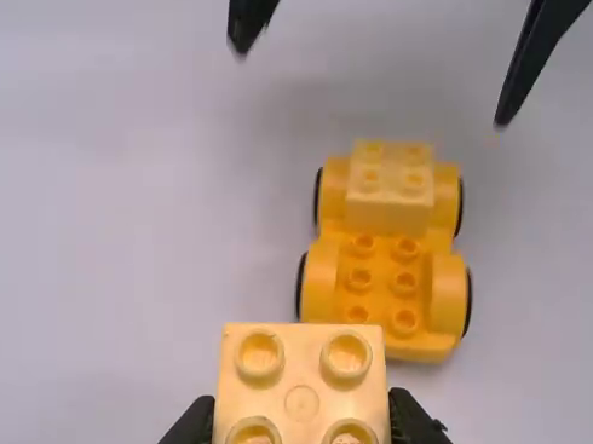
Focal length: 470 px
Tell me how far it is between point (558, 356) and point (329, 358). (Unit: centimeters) Roughly 12.4 cm in a straight line.
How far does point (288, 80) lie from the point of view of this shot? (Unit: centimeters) It's roughly 29.8 cm from the lens.
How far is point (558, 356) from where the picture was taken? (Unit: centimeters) It's roughly 16.9 cm from the lens.
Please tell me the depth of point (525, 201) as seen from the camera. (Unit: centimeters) About 22.0 cm from the camera.
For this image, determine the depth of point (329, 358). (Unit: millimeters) Close to 87 mm.
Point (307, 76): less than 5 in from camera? no
